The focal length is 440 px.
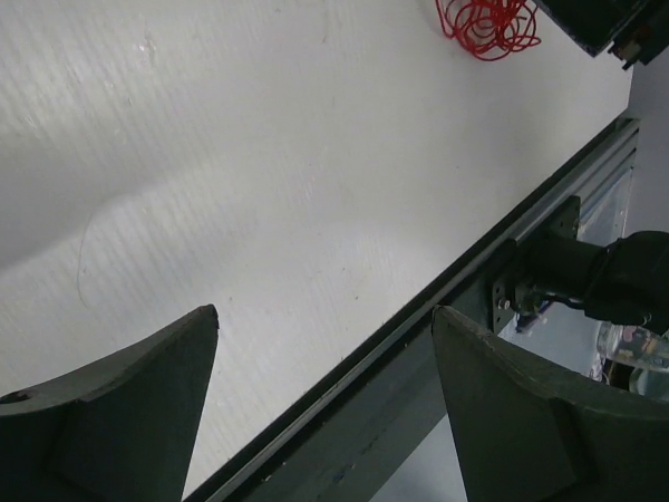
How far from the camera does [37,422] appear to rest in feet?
0.19

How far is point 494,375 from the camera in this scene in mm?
96

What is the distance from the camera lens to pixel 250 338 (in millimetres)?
254

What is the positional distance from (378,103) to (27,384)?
0.766ft

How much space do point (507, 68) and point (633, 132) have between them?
0.39 m

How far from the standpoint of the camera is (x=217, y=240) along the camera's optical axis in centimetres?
22.2

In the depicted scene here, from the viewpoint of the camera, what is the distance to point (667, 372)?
2.442ft

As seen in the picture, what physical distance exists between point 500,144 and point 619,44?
14.2 centimetres

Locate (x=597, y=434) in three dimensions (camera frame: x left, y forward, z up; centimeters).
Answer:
(-3.6, 5.9, -2.5)

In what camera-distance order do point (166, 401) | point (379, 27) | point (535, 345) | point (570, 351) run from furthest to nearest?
point (570, 351), point (535, 345), point (379, 27), point (166, 401)

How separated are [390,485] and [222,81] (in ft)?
1.28

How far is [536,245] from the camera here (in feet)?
1.55

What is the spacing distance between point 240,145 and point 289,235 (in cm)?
6.0

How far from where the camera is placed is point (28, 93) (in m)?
0.15

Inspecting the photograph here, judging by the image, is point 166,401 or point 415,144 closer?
point 166,401

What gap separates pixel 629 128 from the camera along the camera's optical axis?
611mm

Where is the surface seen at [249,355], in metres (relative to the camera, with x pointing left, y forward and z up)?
(0.051, 0.257, -0.062)

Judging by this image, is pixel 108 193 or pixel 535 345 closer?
pixel 108 193

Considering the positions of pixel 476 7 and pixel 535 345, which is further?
pixel 535 345

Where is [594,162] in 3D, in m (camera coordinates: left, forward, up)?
(-0.325, 0.551, 0.111)

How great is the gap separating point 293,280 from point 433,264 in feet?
0.48

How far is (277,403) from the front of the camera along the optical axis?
28.4cm

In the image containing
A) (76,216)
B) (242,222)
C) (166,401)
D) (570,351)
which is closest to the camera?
(166,401)
